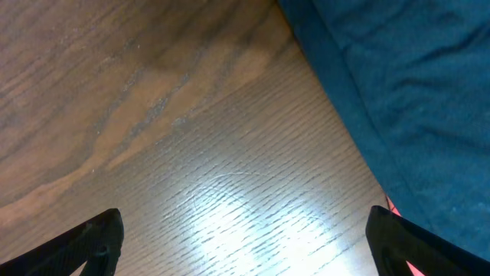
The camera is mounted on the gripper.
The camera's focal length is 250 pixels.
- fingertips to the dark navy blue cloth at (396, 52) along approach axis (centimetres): 9.7
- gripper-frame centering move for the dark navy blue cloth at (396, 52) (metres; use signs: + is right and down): [0.099, -0.055]
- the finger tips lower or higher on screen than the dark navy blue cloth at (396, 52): lower
